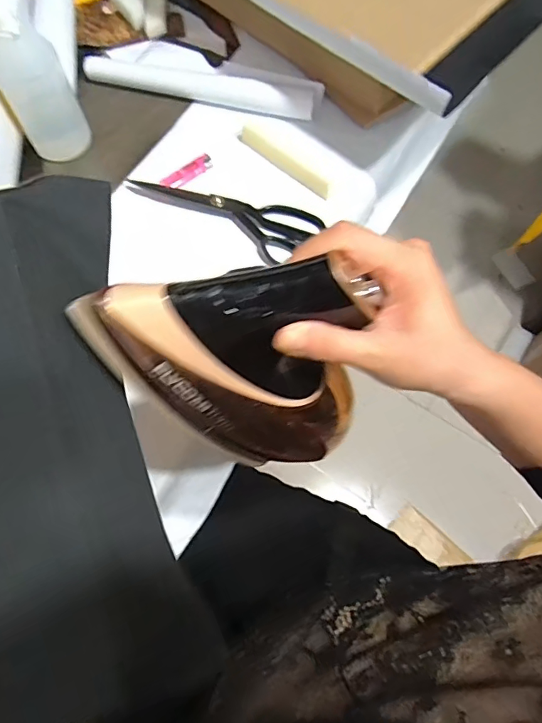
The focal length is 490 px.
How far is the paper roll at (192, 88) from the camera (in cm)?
66.0
